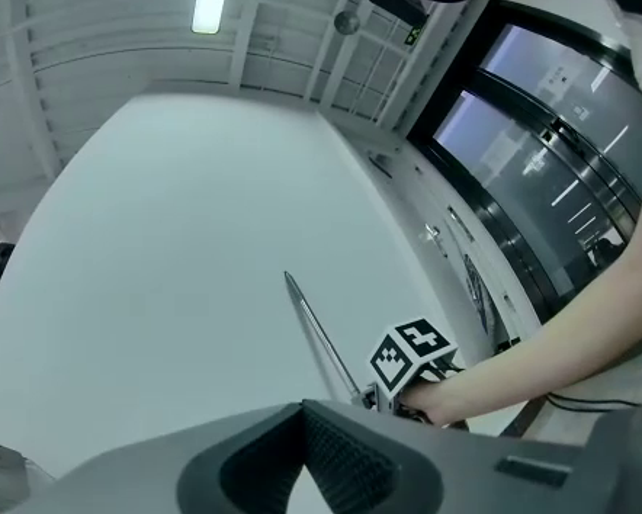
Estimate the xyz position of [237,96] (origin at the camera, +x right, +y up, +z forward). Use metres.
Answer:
(-0.660, 1.371, 1.597)

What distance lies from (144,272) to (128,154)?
2.201 ft

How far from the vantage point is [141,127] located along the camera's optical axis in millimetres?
893

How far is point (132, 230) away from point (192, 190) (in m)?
0.25

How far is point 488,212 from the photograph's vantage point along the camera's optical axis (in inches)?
70.06

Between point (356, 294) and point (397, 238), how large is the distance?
410 mm

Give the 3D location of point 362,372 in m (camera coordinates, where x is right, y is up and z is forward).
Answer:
(0.108, -0.284, 0.493)

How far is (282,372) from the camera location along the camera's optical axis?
0.43 meters

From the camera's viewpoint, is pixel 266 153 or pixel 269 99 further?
pixel 269 99

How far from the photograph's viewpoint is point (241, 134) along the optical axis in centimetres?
110.8

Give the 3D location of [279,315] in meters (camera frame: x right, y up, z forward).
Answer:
(-0.101, -0.143, 0.515)

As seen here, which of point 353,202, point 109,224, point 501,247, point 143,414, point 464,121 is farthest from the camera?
point 464,121

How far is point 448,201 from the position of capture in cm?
181.6

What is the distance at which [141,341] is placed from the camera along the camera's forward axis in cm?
35.3

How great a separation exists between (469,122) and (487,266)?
1688mm

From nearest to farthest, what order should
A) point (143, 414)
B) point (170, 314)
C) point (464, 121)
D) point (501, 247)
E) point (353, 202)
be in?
point (143, 414) < point (170, 314) < point (353, 202) < point (501, 247) < point (464, 121)

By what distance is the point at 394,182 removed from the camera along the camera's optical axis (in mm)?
2234

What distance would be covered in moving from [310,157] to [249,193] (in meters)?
0.53

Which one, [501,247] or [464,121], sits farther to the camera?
[464,121]

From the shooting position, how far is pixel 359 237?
2.774 ft

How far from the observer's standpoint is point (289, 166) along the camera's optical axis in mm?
1018

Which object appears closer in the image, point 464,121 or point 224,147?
point 224,147

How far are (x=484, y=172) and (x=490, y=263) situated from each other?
3.410ft
